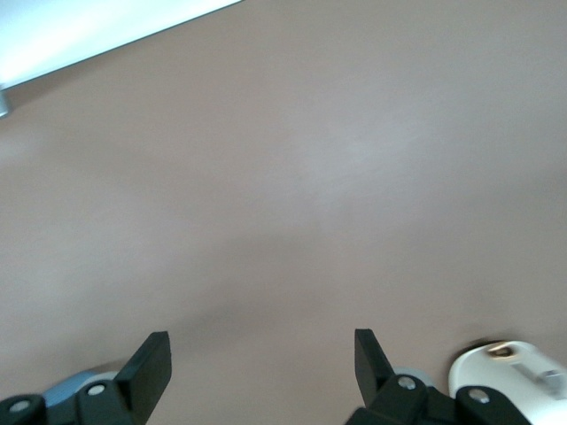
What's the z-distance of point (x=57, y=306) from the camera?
Around 54.8 centimeters.

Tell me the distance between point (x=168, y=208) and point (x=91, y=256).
14.8 centimeters

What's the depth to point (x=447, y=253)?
It's roughly 52.0 centimeters from the lens.

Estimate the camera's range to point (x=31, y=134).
Roughly 53.7 centimeters.

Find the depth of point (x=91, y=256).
I'd estimate 54.2 centimeters.

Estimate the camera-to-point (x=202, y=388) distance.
Close to 54.6 centimeters.

